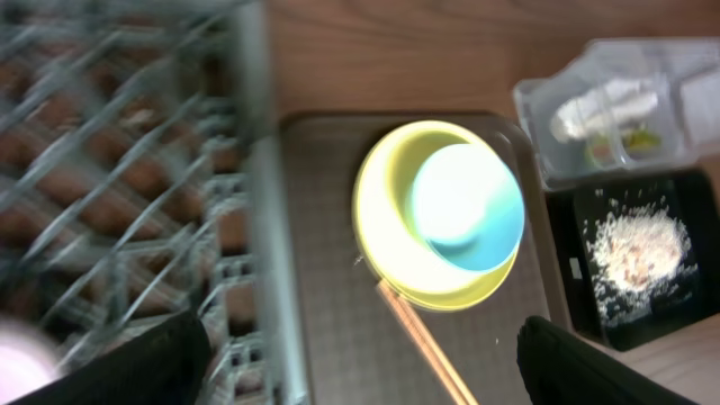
How far do I shift left or right to line up with the light blue bowl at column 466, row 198?
Answer:
right by 4.4 inches
What distance is the chopstick from the robot's fingertips?
Answer:
10.3 inches
After a 5.4 inches push forward along its pointing axis, is the end effector still shy of the light blue bowl?
Answer:
yes
